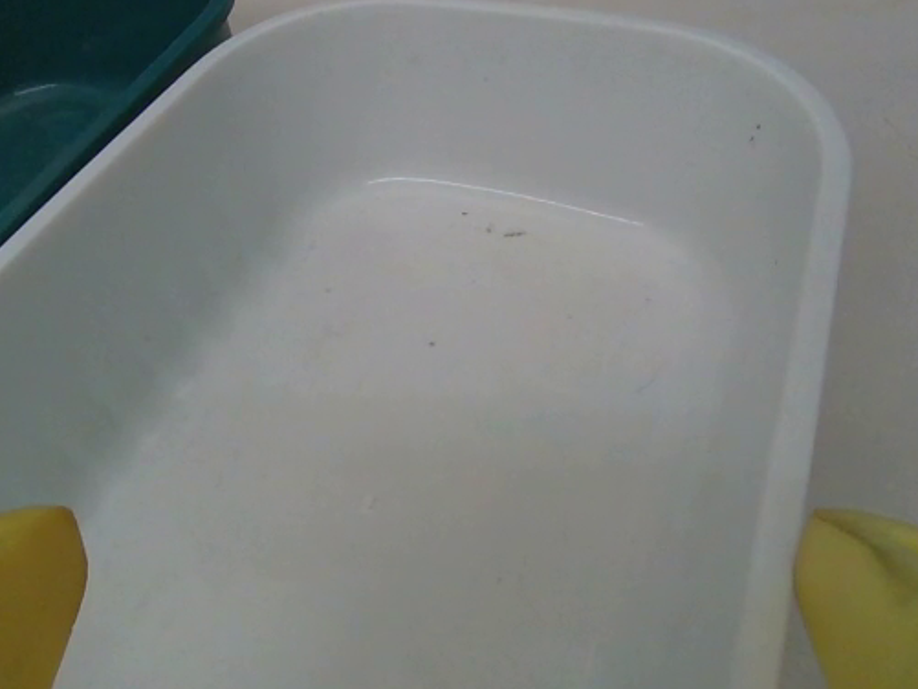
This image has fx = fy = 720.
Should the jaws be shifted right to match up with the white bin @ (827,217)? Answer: yes
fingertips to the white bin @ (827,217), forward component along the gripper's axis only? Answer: 5.7 cm
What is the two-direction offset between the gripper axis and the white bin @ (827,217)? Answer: right: 7.2 cm; up: 2.4 cm
